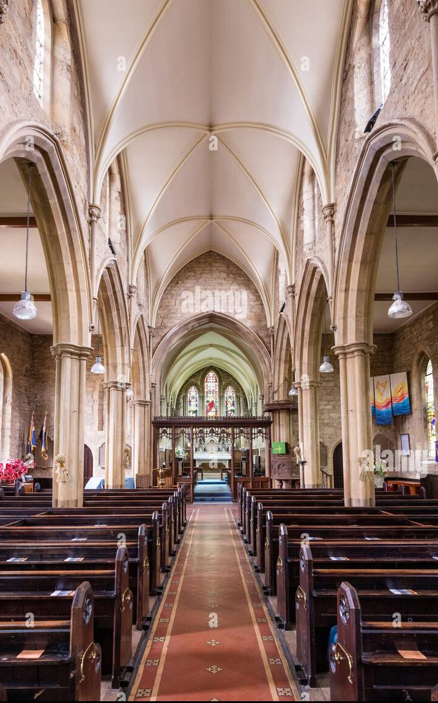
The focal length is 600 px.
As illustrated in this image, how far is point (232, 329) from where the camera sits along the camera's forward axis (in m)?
26.0

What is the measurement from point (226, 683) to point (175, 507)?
7.75 metres

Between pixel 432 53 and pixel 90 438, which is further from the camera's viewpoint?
pixel 90 438

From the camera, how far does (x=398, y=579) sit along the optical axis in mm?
5337

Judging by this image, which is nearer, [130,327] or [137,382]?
[130,327]

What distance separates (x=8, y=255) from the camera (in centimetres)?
1575

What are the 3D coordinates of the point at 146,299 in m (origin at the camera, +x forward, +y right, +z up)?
(23.52, -2.83, 2.03)

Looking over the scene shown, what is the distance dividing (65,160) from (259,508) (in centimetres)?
694

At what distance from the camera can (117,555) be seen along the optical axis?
5.21 metres

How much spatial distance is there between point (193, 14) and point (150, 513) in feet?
33.5

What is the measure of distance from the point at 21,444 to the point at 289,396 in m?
10.3

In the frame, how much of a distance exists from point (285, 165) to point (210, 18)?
16.7 feet

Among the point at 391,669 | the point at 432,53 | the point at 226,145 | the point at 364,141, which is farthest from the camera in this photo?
the point at 226,145

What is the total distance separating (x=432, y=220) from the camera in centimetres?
1235

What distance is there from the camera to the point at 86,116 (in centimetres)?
1251

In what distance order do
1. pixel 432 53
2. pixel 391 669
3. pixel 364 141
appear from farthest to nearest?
pixel 364 141 > pixel 432 53 > pixel 391 669

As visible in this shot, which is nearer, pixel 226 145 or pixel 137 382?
pixel 226 145

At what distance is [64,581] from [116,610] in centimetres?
53

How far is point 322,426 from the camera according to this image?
24.0 metres

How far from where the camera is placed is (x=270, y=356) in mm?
24632

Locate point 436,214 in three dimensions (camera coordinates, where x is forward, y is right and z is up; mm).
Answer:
(12860, 4651, 2941)

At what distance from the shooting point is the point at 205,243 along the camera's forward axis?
981 inches

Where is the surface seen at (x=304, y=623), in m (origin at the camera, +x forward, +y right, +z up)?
(5.31, 0.74, -2.35)
